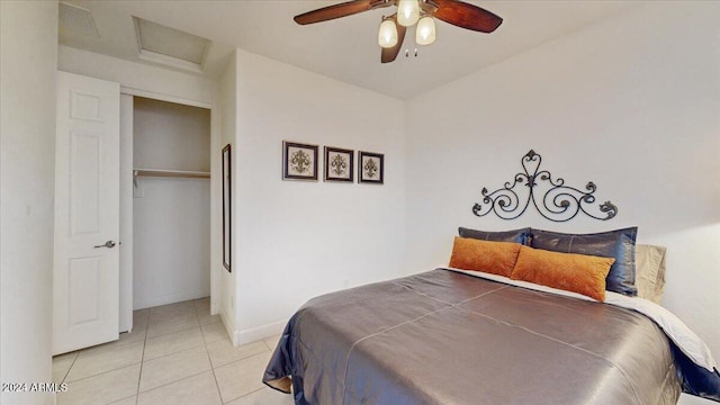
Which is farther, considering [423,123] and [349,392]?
[423,123]

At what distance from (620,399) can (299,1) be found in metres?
2.61

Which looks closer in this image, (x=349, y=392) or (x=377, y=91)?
(x=349, y=392)

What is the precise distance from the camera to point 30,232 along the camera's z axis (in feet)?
4.12

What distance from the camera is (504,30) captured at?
227 centimetres

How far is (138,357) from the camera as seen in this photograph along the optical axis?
7.45 ft

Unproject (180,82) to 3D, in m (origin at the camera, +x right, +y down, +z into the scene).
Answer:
(-1.91, -1.28, 2.97)

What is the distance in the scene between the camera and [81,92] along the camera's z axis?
2.34 meters

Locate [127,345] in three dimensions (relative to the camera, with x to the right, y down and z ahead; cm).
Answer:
(-204, 126, 245)

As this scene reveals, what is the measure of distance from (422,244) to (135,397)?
2.95 metres

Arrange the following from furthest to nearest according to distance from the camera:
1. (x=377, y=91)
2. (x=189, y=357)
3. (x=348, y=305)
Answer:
1. (x=377, y=91)
2. (x=189, y=357)
3. (x=348, y=305)

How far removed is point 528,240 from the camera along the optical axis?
7.56 feet

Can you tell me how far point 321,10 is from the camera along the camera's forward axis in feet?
5.09

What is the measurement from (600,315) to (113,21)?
3790mm

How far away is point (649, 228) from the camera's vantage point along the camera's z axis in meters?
1.91

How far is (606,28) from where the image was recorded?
2.10 m

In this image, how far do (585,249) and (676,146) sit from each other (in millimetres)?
869

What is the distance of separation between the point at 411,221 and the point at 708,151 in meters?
2.57

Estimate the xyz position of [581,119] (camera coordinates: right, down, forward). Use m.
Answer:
(1.77, -0.66, 2.24)

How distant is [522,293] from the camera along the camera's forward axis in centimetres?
184

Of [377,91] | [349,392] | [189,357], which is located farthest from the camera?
[377,91]

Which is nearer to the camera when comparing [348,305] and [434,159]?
[348,305]

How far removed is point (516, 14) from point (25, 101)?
9.54 ft
